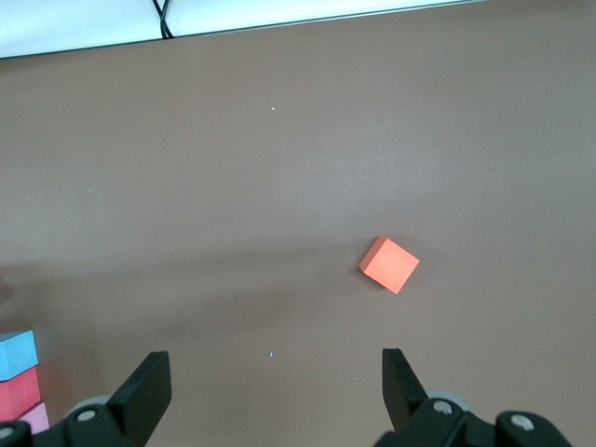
<question>Which side of the photo, bottom or top, should a crop start from so that the red block seen at [20, 391] disappears before the orange cube seen at [387, 263]?</question>
<answer>bottom</answer>
<question>Measuring horizontal pixel position from the image's left edge, is the red block seen at [20, 391] nearer to that edge than the orange cube seen at [387, 263]?</question>
<answer>yes</answer>
<question>With image x growing to the right, if the target is the orange cube seen at [387, 263] and the gripper is at the pink block seen at [38, 412], is the error (target x minus gripper x) negative or positive?</question>
<answer>positive</answer>
<question>For someone behind the camera facing the same way, is the pink block seen at [38, 412] on their left-hand side?</question>
<answer>yes</answer>
